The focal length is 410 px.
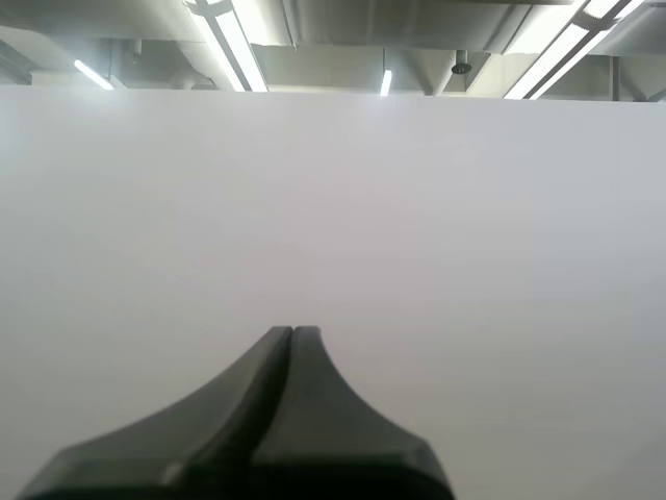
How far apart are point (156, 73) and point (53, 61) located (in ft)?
2.658

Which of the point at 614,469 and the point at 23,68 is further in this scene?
the point at 23,68

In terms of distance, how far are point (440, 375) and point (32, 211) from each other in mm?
566

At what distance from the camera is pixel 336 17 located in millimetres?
2155

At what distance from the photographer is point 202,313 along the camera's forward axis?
515mm

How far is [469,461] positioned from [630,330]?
25.5 cm

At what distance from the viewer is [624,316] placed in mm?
495

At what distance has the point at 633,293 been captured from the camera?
0.496m

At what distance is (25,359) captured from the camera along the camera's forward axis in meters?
0.515

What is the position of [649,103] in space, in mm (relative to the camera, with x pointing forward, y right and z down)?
(513, 397, -186)

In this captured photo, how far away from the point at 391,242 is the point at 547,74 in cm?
235.5

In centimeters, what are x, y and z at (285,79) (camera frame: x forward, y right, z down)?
(301.6, -40.9, -126.5)

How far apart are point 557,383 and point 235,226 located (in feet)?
1.460

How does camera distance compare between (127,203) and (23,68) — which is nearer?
(127,203)

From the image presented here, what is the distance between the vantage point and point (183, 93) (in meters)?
0.527

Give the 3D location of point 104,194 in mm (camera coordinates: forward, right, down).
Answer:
(524, -308, -71)

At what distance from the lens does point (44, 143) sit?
1.737ft

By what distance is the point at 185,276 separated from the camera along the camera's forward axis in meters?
0.516

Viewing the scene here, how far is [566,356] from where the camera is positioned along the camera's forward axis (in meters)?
0.494

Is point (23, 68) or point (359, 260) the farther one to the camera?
point (23, 68)

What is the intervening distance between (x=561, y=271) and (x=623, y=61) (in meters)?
3.827
